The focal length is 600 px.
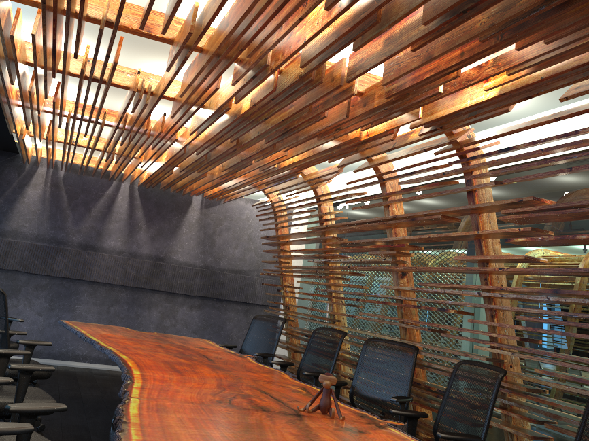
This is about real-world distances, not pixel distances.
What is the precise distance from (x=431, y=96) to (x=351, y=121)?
3.31ft

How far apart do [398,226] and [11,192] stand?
6457mm

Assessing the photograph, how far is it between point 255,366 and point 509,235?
269 cm

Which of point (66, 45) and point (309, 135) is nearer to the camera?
point (66, 45)

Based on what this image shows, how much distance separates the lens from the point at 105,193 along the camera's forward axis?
990cm

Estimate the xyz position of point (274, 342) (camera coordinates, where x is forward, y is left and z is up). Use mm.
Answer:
(7532, 243, -1461)

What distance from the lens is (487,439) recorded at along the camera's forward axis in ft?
19.8

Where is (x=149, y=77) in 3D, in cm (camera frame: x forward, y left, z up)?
(533, 133, 131)

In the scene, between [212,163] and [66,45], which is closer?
[66,45]

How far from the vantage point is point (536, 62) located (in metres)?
3.24

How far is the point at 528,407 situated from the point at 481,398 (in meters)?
0.46

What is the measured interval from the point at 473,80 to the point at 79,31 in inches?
98.9

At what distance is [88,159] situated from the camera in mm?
8325

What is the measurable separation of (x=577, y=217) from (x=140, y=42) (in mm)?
3946

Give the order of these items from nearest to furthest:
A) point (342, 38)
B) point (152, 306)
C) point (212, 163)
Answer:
point (342, 38) → point (212, 163) → point (152, 306)

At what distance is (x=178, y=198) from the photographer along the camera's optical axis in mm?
10348

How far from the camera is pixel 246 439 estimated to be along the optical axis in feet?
9.71

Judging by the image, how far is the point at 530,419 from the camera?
442cm

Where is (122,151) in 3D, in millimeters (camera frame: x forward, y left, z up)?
(7268, 2105, 840)

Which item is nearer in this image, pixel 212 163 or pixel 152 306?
pixel 212 163

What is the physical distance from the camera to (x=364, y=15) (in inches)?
117

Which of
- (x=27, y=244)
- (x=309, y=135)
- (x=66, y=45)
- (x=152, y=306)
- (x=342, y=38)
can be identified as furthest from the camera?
(x=152, y=306)

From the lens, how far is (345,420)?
3.81 meters
